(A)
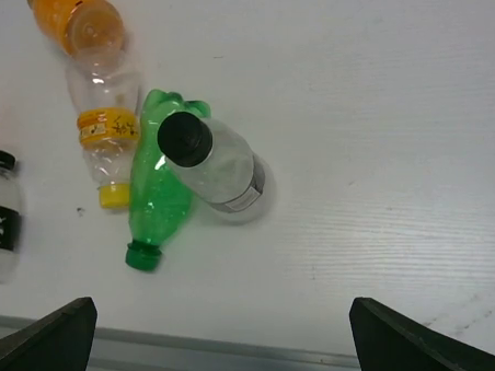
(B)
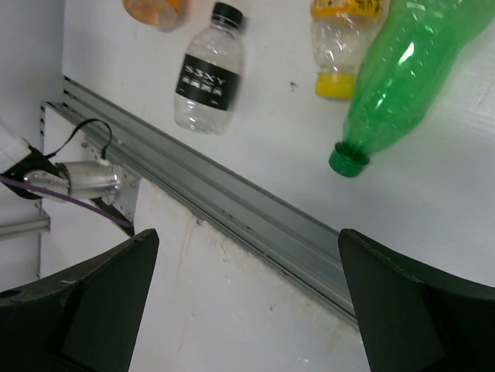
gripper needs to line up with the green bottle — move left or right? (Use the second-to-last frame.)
left
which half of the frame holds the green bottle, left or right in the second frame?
right
